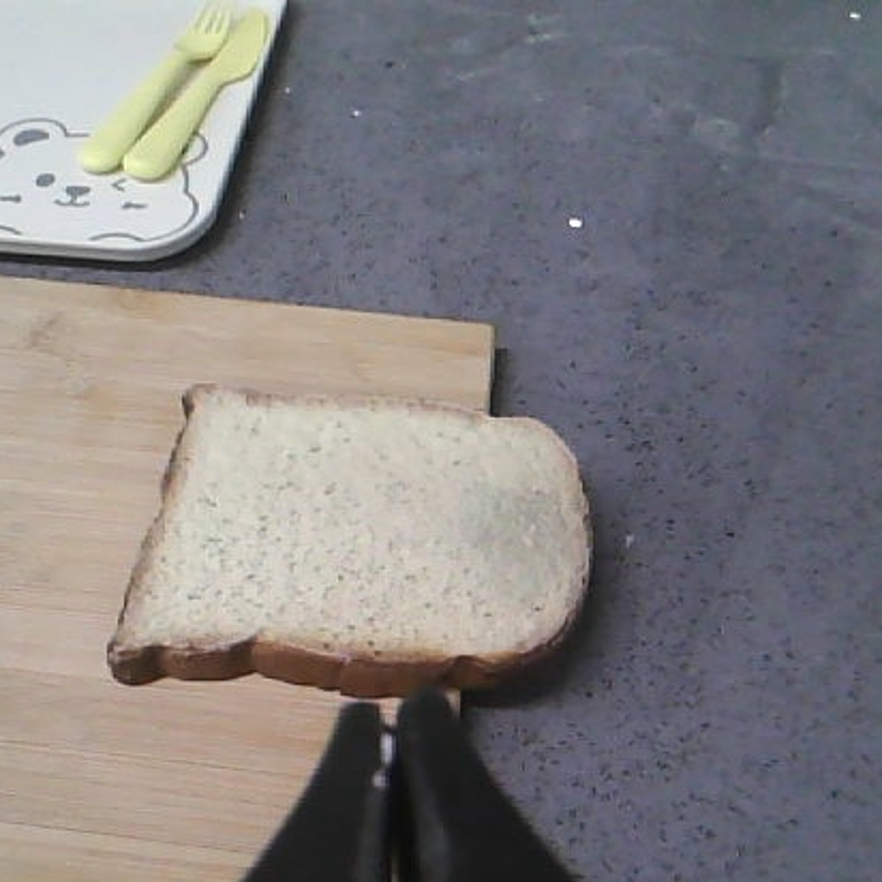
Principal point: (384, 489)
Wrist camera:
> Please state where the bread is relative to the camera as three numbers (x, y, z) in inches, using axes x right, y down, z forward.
(-0.4, 0.7, 12.8)
